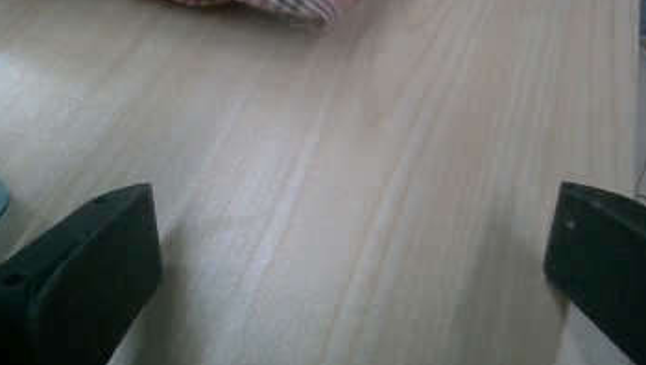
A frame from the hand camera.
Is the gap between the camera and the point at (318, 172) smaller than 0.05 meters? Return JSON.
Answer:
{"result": false}
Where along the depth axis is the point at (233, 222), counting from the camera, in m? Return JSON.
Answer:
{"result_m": 0.109}
